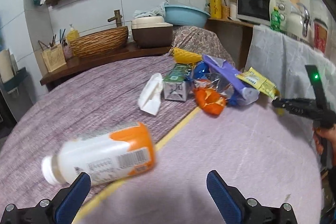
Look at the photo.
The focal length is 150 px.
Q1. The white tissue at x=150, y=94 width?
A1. 3.6 cm

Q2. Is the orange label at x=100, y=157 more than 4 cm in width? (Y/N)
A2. Y

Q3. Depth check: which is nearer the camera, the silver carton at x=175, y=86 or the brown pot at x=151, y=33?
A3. The silver carton is nearer the lens.

